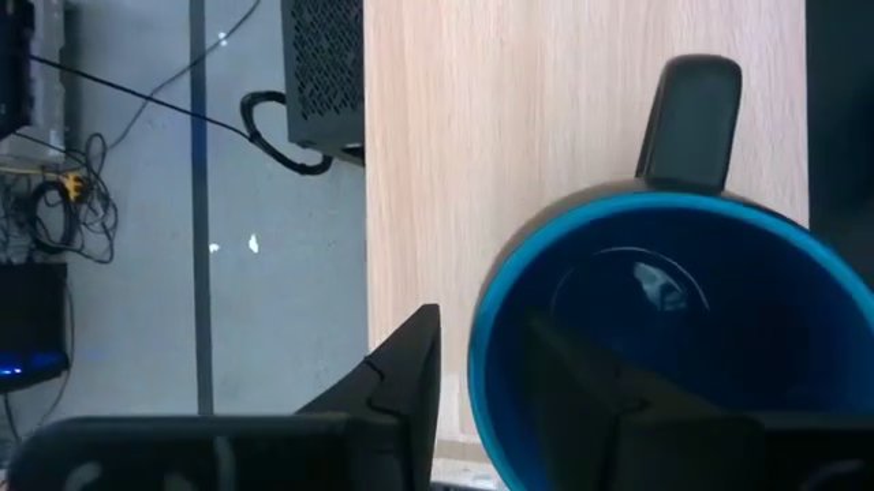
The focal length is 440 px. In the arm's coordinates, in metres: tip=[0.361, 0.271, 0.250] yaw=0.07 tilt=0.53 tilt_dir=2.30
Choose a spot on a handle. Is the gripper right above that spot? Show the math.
Handle: at (693, 116)
Where the gripper would land: (481, 327)
Offset right in the image ≈ 0.050 m
Offset up in the image ≈ 0.051 m
Image right, in the arm's axes = (cos(yaw), sin(yaw)) = (cos(0.07), sin(0.07)) = (0.998, 0.070)
Image up, in the arm's axes = (-sin(yaw), cos(yaw)) = (-0.070, 0.998)
Move = offset right * image right + offset up * image up = 0.050 * (0.998, 0.070) + 0.051 * (-0.070, 0.998) = (0.046, 0.054) m
Target = tip + move = (0.361, 0.271) + (0.046, 0.054) = (0.407, 0.325) m
Distance to move = sqrt(0.046^2 + 0.054^2) = 0.071 m
Lined up (within 0.02 m)? 0.071 >= 0.02, so no
